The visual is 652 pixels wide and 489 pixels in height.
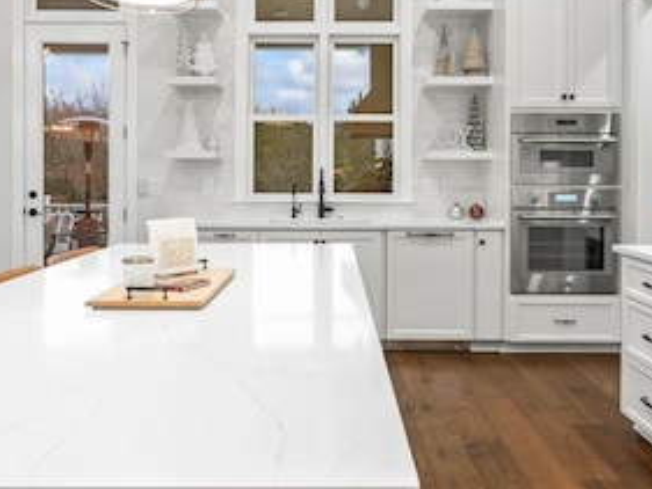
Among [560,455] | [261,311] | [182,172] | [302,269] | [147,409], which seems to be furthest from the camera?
[182,172]

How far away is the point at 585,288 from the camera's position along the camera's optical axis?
4624 mm

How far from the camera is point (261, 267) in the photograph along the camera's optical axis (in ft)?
8.21

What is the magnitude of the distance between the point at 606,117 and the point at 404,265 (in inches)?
63.8

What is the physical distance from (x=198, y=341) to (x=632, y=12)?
3.94 meters

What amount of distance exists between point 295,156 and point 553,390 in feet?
7.84

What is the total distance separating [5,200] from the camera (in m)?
5.17

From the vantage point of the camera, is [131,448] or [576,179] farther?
[576,179]

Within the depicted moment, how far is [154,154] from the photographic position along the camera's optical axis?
516 centimetres

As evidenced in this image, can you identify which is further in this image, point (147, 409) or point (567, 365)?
point (567, 365)

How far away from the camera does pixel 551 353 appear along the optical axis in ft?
15.4

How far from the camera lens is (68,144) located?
5.18 metres

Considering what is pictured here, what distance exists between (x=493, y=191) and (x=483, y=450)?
2203 millimetres

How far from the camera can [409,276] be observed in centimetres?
473

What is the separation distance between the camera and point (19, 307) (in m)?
1.86

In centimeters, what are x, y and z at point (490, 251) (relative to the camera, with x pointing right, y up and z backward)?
(109, -3, -468)

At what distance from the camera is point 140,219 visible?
5208 millimetres

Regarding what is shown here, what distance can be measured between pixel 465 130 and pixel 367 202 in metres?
0.87

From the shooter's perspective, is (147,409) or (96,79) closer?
(147,409)

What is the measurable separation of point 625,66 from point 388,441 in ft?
13.7

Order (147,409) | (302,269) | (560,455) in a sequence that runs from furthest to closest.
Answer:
(560,455)
(302,269)
(147,409)

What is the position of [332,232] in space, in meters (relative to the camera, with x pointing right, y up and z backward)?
(0.05, 0.09, -4.74)

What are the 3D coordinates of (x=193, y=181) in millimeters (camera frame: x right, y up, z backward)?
(-959, 472, -5185)
